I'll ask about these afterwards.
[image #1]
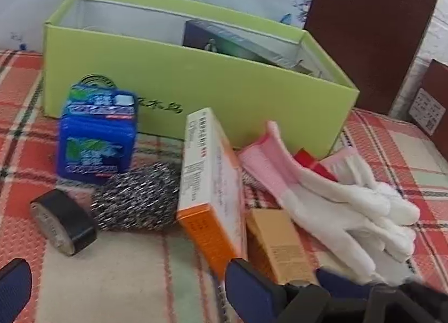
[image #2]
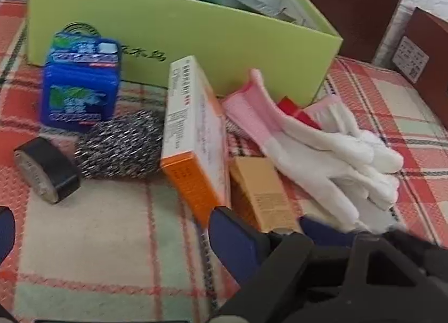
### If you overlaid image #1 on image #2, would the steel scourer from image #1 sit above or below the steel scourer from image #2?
below

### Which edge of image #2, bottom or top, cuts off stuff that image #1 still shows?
top

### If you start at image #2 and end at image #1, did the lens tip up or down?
up

